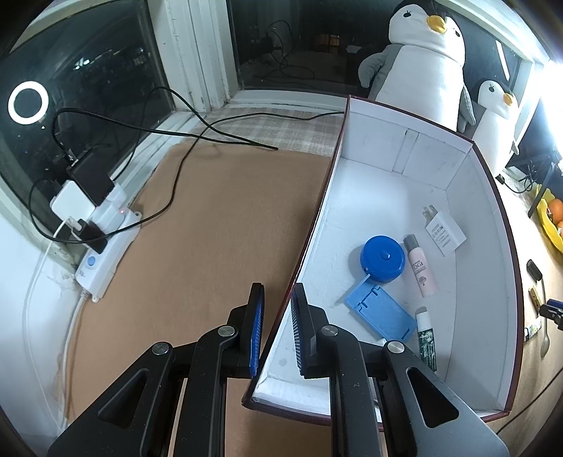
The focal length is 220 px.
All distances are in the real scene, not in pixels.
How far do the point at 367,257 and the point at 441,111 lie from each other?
255mm

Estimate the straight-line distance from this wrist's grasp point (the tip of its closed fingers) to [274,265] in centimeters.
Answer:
8.5

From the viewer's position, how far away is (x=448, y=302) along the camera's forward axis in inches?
6.92

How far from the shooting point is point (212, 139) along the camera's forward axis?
1.126 ft

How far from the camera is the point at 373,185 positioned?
10.52 inches

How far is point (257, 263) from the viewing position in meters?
0.218

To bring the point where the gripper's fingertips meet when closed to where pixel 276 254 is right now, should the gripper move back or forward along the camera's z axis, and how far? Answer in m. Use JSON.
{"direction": "forward", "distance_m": 0.092}

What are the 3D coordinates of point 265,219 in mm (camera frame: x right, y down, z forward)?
(-14, -17, 246)

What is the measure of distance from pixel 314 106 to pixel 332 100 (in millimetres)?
41

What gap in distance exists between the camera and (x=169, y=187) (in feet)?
0.940

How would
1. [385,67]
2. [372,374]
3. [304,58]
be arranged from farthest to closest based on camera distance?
[304,58]
[385,67]
[372,374]

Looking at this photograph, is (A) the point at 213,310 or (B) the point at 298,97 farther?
(B) the point at 298,97

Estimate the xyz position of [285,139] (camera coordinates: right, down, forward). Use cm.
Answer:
(1.3, -15.8, 33.6)

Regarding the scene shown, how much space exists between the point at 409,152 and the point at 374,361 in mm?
284

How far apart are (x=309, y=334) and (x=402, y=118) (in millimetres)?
267

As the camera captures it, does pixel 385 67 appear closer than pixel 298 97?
Yes

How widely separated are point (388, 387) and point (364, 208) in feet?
0.731

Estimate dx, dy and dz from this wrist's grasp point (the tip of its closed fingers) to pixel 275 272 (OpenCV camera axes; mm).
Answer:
(-2, 3, 82)

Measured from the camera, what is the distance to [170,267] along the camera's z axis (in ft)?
0.718

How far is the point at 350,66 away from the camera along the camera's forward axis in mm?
318

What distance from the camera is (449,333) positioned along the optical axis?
0.157 m

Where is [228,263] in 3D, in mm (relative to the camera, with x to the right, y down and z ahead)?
(-51, 31, 220)

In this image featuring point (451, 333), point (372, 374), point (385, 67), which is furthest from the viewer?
point (385, 67)

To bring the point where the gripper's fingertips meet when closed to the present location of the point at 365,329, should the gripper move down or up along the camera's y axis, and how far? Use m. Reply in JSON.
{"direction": "down", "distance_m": 0.054}

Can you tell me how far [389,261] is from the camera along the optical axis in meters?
0.195

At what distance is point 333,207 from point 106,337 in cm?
31.6

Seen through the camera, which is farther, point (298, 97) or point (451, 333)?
point (298, 97)
